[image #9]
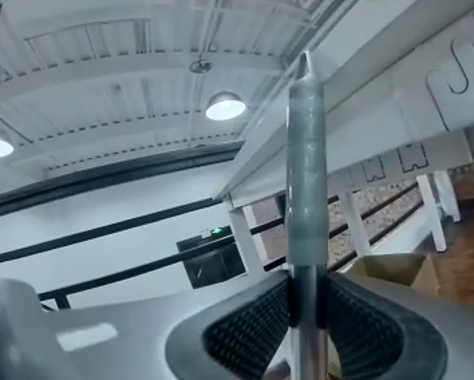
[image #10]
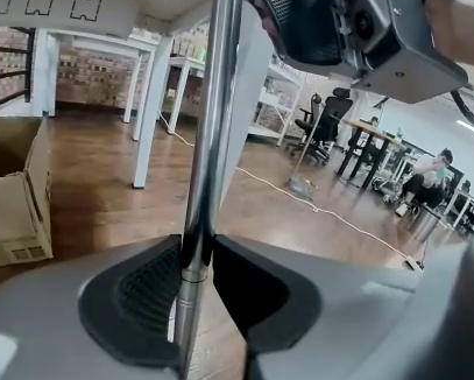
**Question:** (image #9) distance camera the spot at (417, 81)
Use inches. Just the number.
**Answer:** 2.6

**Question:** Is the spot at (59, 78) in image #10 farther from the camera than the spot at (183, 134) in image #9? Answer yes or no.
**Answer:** no

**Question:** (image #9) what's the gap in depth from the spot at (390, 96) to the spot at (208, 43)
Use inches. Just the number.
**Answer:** 96.4

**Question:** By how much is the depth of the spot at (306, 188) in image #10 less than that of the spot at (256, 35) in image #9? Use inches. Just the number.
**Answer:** 39.1

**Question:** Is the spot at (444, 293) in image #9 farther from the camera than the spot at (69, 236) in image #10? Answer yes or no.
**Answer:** yes

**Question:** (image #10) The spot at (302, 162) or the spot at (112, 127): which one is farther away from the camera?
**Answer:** spot at (302, 162)

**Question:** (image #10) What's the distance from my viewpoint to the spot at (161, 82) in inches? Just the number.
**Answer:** 21.1

